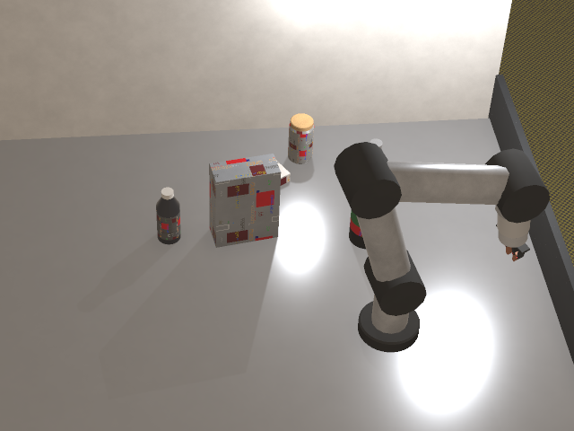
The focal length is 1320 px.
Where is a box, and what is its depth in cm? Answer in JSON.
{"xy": [244, 199], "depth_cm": 319.0}
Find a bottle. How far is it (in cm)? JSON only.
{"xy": [168, 217], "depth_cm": 321.7}
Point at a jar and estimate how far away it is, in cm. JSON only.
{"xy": [300, 138], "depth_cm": 344.4}
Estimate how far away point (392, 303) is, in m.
2.95
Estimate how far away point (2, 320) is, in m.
3.08
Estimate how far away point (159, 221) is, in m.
3.24
